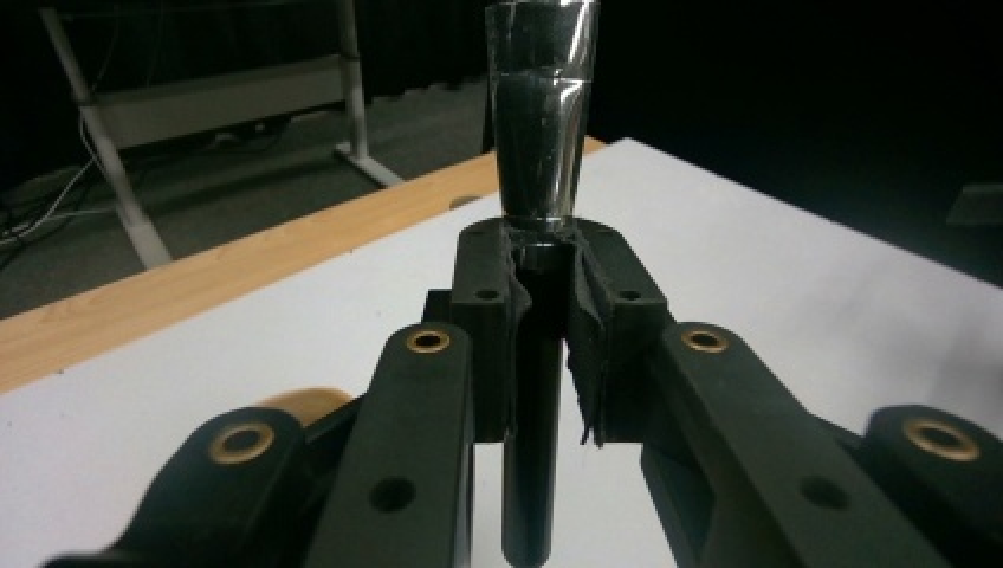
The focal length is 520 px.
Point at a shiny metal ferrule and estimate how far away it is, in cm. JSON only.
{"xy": [540, 29], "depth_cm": 7.8}
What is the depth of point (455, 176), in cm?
57.5
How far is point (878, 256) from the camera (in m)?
0.483
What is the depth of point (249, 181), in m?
1.801
